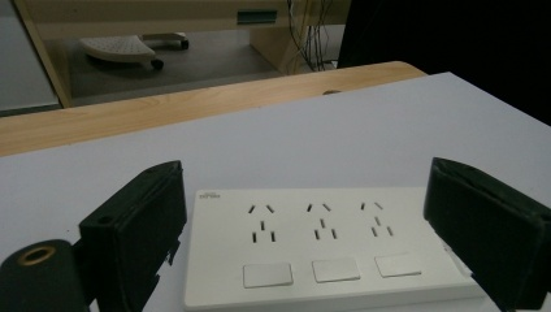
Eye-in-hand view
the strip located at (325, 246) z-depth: 19.3 centimetres
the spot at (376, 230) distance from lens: 20.8 centimetres
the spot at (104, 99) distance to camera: 138.1 centimetres
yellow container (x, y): Not in frame
